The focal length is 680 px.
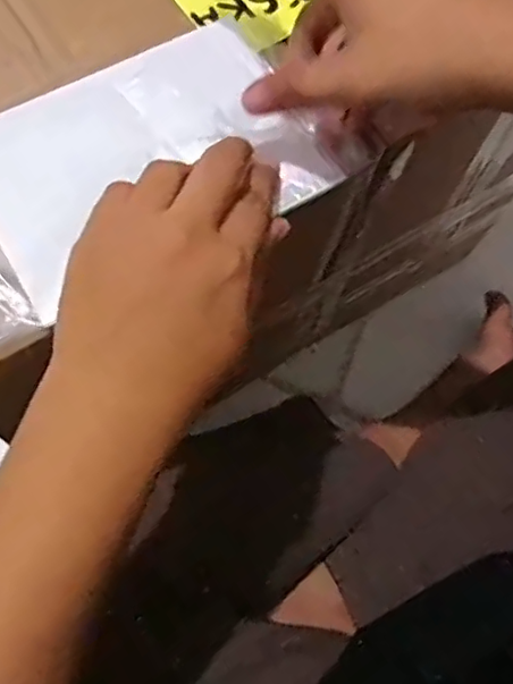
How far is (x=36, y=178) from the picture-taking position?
29.4 centimetres

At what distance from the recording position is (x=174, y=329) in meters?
0.239

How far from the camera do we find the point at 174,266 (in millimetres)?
242

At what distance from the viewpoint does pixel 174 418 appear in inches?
9.39

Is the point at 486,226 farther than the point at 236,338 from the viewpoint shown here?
Yes

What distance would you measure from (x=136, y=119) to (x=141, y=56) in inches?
1.61

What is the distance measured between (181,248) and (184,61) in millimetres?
131

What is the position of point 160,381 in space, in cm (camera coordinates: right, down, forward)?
(-3.3, 1.3, 23.5)

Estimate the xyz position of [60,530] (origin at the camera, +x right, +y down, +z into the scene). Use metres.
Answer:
(-0.063, 0.059, 0.220)

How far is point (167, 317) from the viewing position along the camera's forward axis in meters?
0.238

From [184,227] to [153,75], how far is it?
4.54 inches

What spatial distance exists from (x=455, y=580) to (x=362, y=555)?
88 millimetres

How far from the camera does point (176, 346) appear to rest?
23.8 cm

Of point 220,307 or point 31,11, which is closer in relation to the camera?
point 220,307

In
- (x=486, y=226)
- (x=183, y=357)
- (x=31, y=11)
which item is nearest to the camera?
(x=183, y=357)

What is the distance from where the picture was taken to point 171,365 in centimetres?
23.7

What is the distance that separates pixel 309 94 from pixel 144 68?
0.101 meters

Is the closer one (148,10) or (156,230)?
(156,230)

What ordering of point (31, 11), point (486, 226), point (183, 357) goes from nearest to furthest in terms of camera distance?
1. point (183, 357)
2. point (31, 11)
3. point (486, 226)

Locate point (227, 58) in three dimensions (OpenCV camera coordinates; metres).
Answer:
(-0.014, -0.139, 0.320)

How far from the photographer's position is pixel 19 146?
299 mm

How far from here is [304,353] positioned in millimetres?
653
